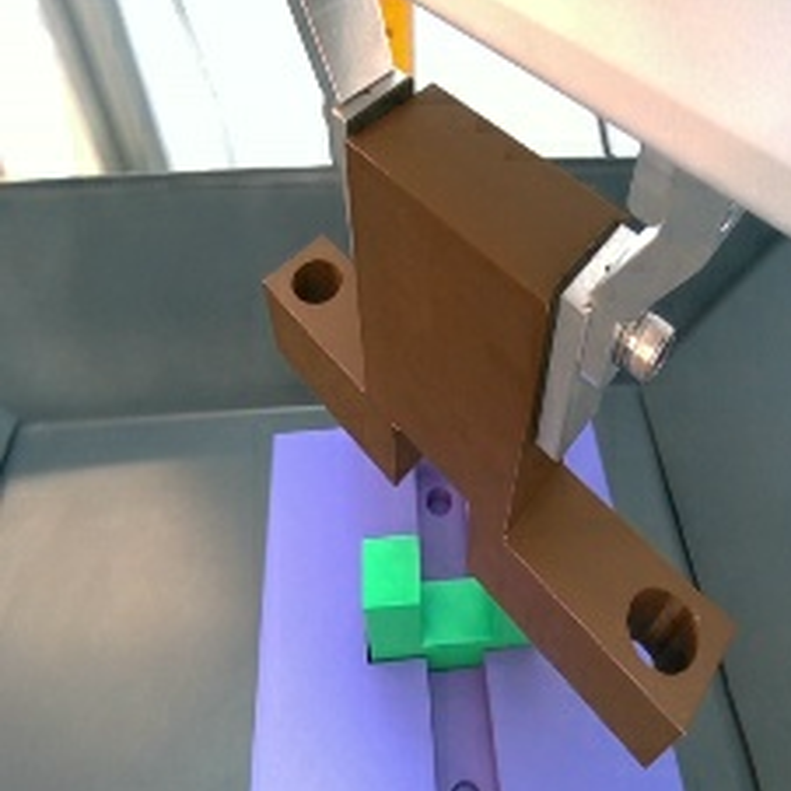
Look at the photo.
To grasp the green block at (390, 568), what opening width is needed? Use m. Format: JSON
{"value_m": 0.027}
